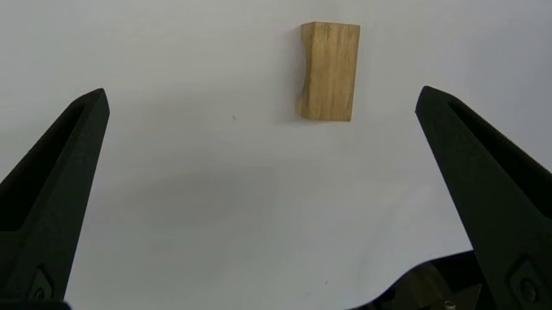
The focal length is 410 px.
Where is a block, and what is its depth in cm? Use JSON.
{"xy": [330, 38], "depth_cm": 24.4}
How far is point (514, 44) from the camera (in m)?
0.292
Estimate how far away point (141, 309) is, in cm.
29.2
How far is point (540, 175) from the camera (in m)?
0.086
